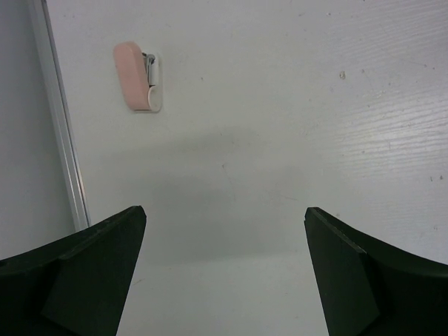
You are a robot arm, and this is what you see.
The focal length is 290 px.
the white clip at pixel (137, 75) left/right of gripper: left
remaining stroke from the gripper tips to the white clip at pixel (137, 75) (centimetres): 16.5
